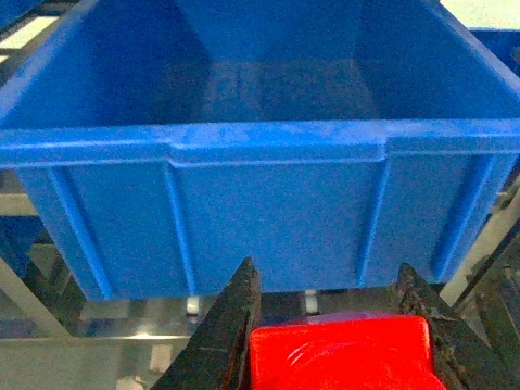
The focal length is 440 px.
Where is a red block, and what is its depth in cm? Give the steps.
Location: (339, 369)
Edge pixels: (251, 369), (432, 369)
Size in the image = 432 - 251 = 181 px
True size ≈ 2.9 cm
Distance from the camera = focal length * true size / size in the image = 440 * 2.9 / 181 = 7.0 cm
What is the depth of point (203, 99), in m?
0.614
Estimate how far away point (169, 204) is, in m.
0.273
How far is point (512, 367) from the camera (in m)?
0.762
